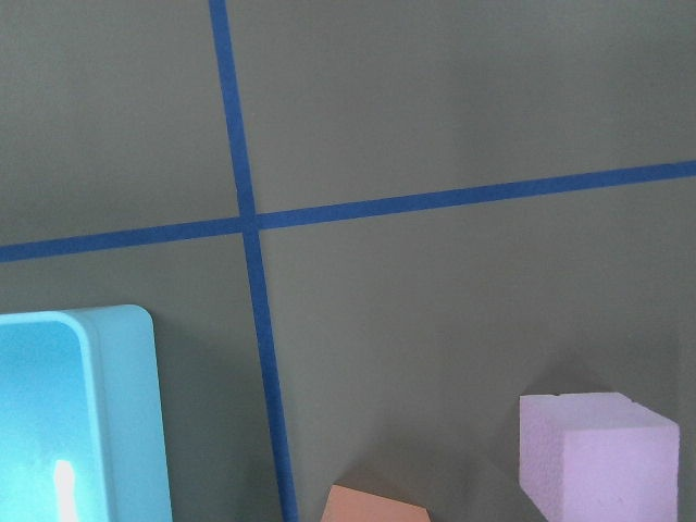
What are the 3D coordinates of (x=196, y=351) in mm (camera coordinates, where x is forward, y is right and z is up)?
(315, -95, -55)

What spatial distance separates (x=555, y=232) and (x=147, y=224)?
0.254 m

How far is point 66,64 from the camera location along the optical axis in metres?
0.305

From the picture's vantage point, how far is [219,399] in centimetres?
31.7

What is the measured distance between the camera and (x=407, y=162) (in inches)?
12.35

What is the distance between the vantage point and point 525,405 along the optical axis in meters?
0.313

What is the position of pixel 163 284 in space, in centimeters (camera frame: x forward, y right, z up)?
(31.3, -11.4, -1.3)

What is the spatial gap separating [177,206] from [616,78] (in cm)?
28.4

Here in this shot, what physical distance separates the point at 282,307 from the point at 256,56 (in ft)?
0.509

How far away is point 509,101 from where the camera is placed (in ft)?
1.030

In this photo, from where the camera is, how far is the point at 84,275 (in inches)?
12.25

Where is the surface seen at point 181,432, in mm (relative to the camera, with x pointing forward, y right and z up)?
(317, -105, -106)

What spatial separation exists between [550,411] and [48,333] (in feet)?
1.000

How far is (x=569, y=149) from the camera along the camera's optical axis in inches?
12.46

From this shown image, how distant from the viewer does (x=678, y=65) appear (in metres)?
0.316

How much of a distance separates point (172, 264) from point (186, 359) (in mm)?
60

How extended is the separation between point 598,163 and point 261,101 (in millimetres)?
214

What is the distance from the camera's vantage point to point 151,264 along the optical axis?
31.2 cm
